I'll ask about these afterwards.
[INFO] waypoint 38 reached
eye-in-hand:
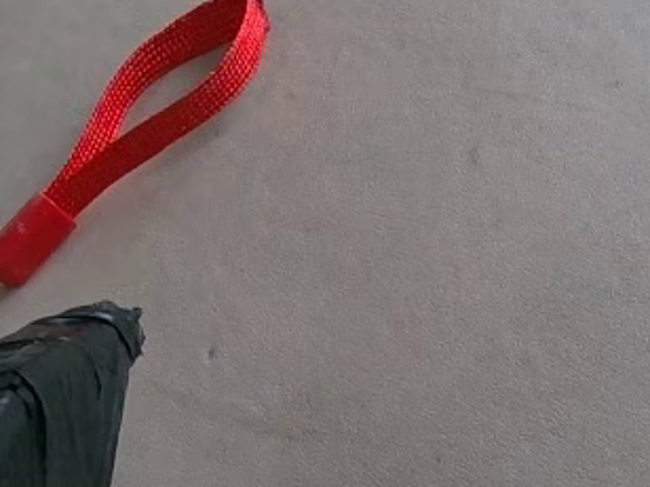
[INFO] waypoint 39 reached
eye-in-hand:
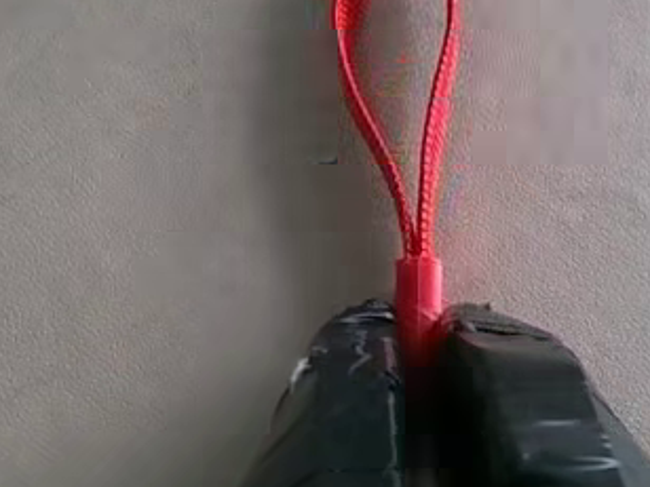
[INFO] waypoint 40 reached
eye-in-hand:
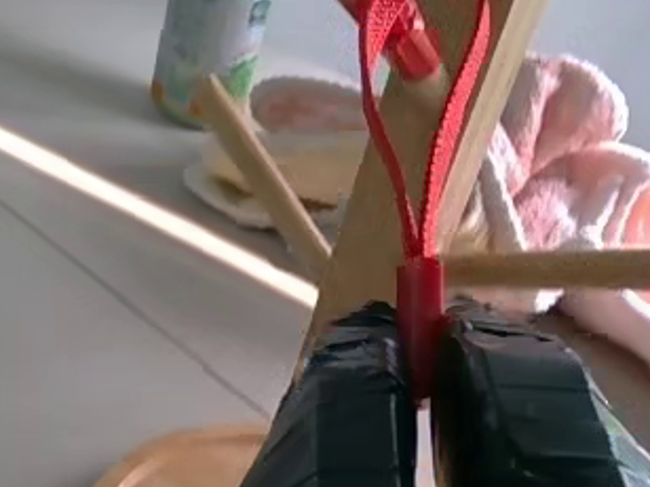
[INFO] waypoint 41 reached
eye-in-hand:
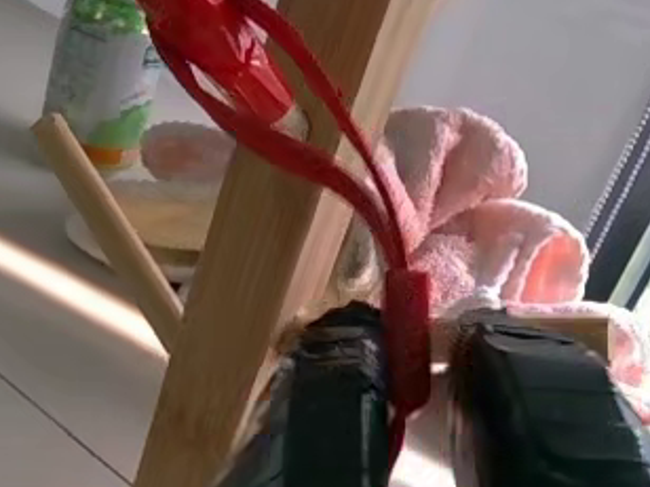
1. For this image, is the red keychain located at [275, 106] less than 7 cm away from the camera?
no
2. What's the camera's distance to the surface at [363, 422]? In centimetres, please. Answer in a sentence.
The surface at [363, 422] sits 6.8 cm from the camera.
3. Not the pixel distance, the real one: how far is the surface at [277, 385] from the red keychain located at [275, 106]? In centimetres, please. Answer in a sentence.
The distance from the surface at [277, 385] to the red keychain located at [275, 106] is 5.9 cm.
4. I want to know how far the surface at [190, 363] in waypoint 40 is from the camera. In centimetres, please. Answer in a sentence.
The surface at [190, 363] in waypoint 40 sits 35.1 cm from the camera.
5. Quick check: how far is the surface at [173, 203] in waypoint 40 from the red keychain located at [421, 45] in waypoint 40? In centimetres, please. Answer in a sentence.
The Euclidean distance from the surface at [173, 203] in waypoint 40 to the red keychain located at [421, 45] in waypoint 40 measures 34.2 cm.
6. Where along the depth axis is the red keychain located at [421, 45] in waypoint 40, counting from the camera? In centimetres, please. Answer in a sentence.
The camera sees the red keychain located at [421, 45] in waypoint 40 at a depth of 13.7 cm.
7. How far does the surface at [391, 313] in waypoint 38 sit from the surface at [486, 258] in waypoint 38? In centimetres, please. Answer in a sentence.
The surface at [391, 313] in waypoint 38 lies at a distance from the surface at [486, 258] in waypoint 38 of about 1.9 cm.
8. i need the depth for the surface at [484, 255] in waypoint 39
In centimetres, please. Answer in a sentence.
Along the camera's viewing axis, the surface at [484, 255] in waypoint 39 is 11.0 cm out.
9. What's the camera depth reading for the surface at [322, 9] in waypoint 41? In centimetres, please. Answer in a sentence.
The distance between the camera and the surface at [322, 9] in waypoint 41 comes out to 14.1 cm.
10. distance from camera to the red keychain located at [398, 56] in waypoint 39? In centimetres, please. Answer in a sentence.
The distance from the camera to the red keychain located at [398, 56] in waypoint 39 is 12.0 cm.
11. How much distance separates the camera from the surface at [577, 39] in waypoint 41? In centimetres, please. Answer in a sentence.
Looking through the camera, the surface at [577, 39] in waypoint 41 is about 70.1 cm away.
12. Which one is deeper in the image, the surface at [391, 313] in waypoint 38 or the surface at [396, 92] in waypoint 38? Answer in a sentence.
Comparing the surface at [391, 313] in waypoint 38 and the surface at [396, 92] in waypoint 38, the more distant object is the surface at [396, 92] in waypoint 38.
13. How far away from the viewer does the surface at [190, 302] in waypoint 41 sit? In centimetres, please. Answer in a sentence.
The depth of the surface at [190, 302] in waypoint 41 is 16.5 cm.
